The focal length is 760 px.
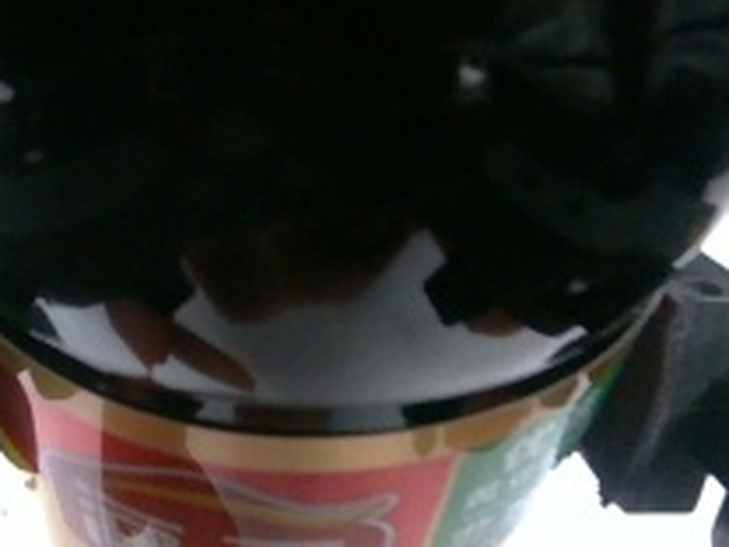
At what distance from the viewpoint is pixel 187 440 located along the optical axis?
2.53 inches

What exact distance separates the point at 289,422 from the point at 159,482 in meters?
0.014

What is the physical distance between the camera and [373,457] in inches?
2.67

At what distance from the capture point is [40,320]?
6.0 centimetres

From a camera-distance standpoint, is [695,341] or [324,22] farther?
[695,341]

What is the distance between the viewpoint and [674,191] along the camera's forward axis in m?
0.058

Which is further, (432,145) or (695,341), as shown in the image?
(695,341)

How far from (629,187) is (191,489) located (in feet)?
0.143

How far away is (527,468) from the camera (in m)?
0.079

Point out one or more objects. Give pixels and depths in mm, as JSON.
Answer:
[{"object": "bottle", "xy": [271, 201], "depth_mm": 51}]

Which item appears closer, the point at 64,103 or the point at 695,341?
the point at 64,103

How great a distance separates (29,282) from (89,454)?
1.9cm

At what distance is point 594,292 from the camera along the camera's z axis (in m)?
0.063

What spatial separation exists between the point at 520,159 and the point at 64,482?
2.09 inches

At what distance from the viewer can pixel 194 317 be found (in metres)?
0.056

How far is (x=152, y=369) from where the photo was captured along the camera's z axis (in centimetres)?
6.1

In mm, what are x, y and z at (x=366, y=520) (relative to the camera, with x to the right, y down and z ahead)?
(0, 23, 73)

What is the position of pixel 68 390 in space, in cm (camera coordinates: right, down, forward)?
(-2.6, 1.0, 6.4)
